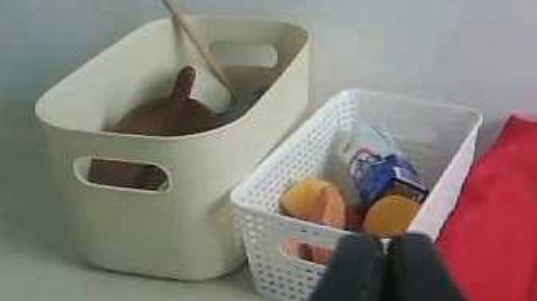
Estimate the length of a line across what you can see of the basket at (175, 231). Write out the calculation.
Physical size ≈ 17.1 cm
Edge pixels: (50, 148), (271, 148)
Size in the image = 271 − 50 = 221 px
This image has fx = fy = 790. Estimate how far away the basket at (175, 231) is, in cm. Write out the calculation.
Distance from the camera = focal length × physical size ÷ size in the image = 790 × 17.1 ÷ 221 = 61.1 cm
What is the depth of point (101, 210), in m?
0.634
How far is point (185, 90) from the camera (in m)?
0.691
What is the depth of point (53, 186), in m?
0.786
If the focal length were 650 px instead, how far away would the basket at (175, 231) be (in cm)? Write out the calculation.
Distance from the camera = focal length × physical size ÷ size in the image = 650 × 17.1 ÷ 221 = 50.3 cm
